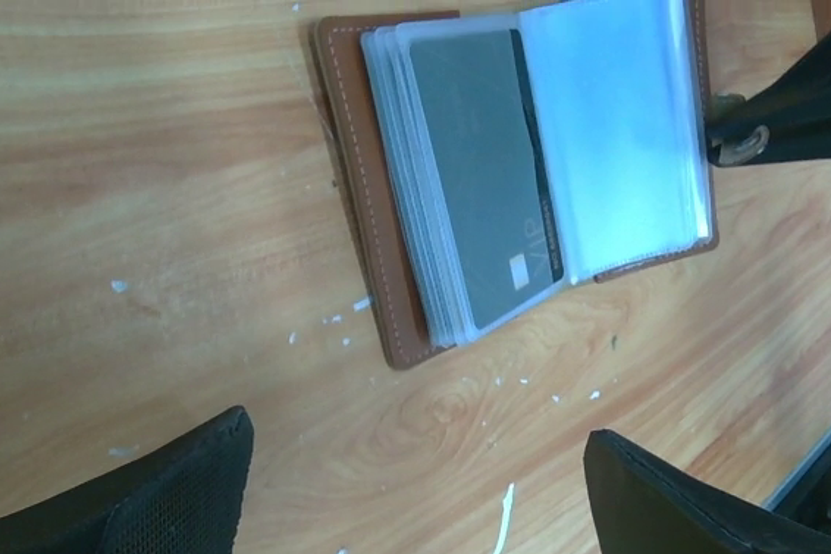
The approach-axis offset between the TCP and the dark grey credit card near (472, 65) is 11.0 centimetres.
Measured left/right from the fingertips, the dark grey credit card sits 1.4 centimetres to the right.
